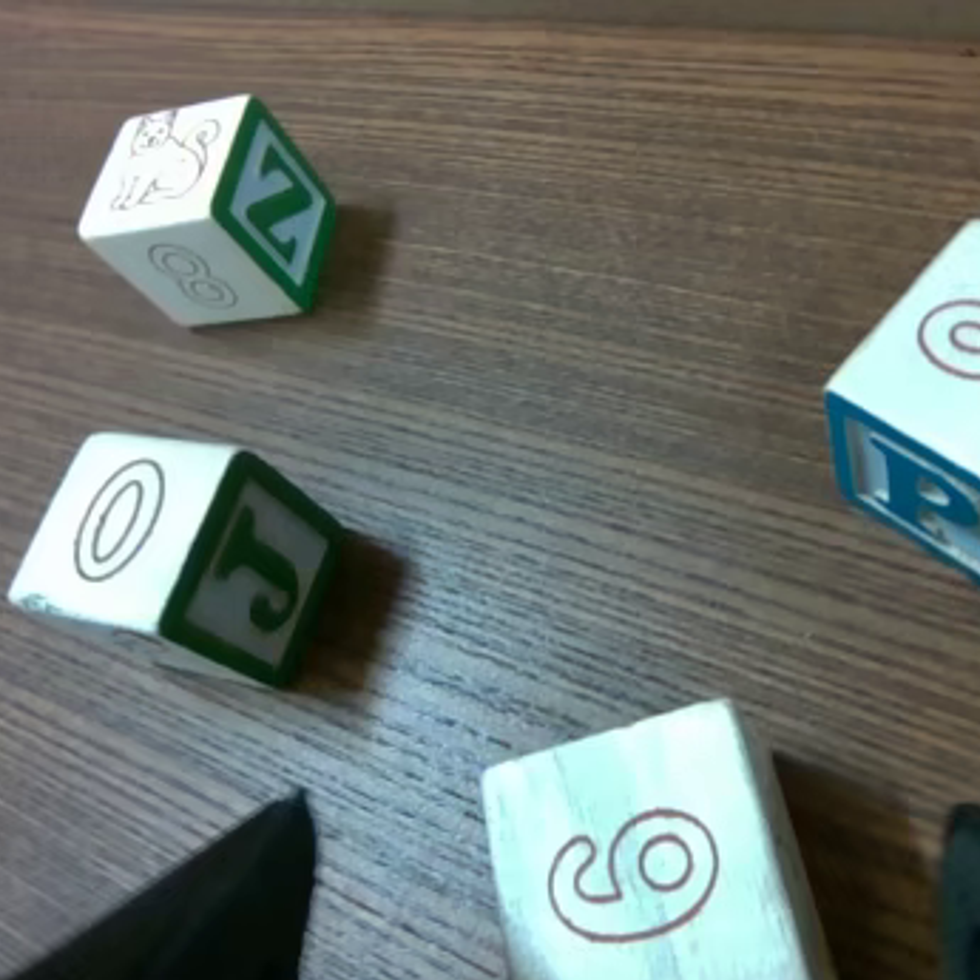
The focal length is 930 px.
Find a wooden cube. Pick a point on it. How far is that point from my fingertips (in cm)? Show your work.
Where the fingertips would meet: at (625, 847), depth ≈ 9.5 cm
Wooden cube: at (177, 558), depth ≈ 12.7 cm
Ahead = object depth − fingertip depth = 12.7 − 9.5 = 3.2 cm
Right of the fingertips ≈ -6.2 cm
Down from the fingertips ≈ -2.8 cm
Straight-line distance = √(ahead² + right² + down²) = √(3.2² + (-6.2)² + (-2.8)²) = 7.5 cm
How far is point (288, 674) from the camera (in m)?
0.15
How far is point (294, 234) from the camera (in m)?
0.18
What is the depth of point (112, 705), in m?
0.16
